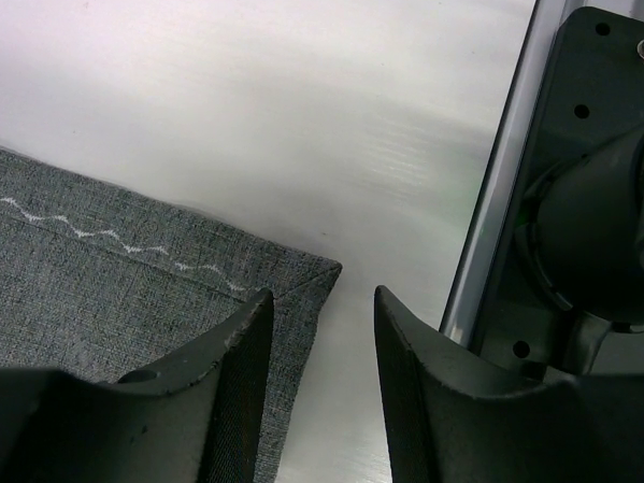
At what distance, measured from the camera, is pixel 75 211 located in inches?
6.76

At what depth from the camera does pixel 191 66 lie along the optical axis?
185mm

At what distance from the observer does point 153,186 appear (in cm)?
17.5

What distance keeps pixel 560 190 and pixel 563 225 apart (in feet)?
0.048

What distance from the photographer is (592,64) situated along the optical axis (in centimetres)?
17.6

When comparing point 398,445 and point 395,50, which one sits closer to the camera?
point 398,445

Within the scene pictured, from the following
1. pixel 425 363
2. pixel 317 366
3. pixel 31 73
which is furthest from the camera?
pixel 31 73

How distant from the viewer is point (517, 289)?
0.518 ft

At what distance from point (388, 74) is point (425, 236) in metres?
0.073

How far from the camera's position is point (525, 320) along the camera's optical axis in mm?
156

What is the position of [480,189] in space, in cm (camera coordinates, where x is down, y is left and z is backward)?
(-2.1, -6.6, -17.5)

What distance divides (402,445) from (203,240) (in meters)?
0.109

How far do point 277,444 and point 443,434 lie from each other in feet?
0.359

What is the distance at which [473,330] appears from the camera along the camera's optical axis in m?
0.162

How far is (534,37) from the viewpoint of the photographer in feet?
0.618

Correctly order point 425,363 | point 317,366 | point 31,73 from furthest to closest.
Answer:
point 31,73, point 317,366, point 425,363

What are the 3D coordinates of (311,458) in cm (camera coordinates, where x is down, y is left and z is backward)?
(8.1, 0.4, -15.5)

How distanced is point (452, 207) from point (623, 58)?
0.320ft

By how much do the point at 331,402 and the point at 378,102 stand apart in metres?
0.125

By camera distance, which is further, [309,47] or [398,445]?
[309,47]

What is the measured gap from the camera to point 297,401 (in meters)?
0.159

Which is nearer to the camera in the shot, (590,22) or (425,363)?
(425,363)

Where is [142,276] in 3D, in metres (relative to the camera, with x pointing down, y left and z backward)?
(0.014, 0.071, -0.167)
